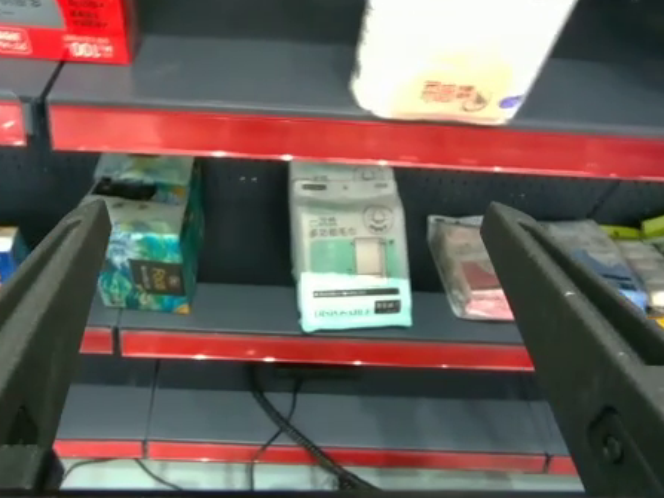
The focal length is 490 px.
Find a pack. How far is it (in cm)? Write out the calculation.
Position in the image: (464, 37)
Opposite edges: (357, 43), (554, 43)
Size in pixels = 554 - 357 = 197 px
Physical size ≈ 15.9 cm
Depth = focal length · physical size / size in pixels = 490 · 15.9 / 197 = 39.5 cm
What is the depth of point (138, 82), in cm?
45.1
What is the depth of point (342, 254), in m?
0.72
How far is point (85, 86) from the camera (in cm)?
43.9
